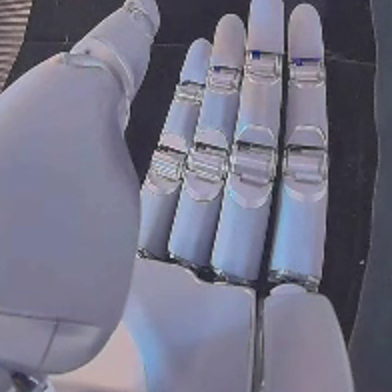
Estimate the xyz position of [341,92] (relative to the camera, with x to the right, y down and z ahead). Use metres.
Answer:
(0.386, -0.185, 0.660)

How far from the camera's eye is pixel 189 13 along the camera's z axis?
0.75 metres

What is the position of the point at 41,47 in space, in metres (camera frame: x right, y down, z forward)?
(-0.603, -0.459, 0.876)

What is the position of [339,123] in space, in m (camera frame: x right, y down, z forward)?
(0.368, -0.124, 0.658)

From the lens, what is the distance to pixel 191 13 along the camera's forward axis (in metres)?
0.75

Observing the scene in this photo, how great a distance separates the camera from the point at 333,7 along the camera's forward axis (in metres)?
0.65

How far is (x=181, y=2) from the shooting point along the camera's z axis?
0.75 metres

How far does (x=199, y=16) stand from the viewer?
0.74 m

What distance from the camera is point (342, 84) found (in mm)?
657

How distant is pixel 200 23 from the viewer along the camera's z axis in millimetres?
740

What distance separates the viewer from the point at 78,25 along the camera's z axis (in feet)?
2.75

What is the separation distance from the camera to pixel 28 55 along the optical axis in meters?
0.89
